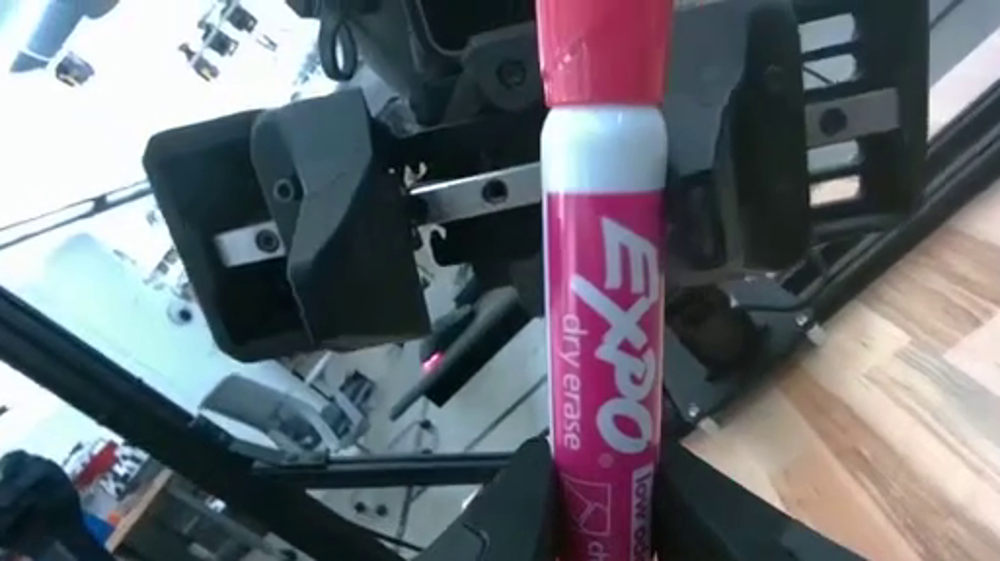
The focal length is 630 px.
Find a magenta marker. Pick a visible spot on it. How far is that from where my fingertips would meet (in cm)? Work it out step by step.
Where the fingertips would meet: pixel (603, 461), depth ≈ 10.9 cm
Magenta marker: pixel (603, 36), depth ≈ 7.4 cm
Ahead = object depth − fingertip depth = 7.4 − 10.9 = -3.5 cm
Right of the fingertips ≈ -0.3 cm
Down from the fingertips ≈ -5.6 cm
Distance = √(ahead² + right² + down²) = √((-3.5)² + (-0.3)² + (-5.6)²) = 6.6 cm
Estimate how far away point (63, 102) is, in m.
3.359
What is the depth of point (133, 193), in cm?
364.4
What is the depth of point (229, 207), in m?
0.162
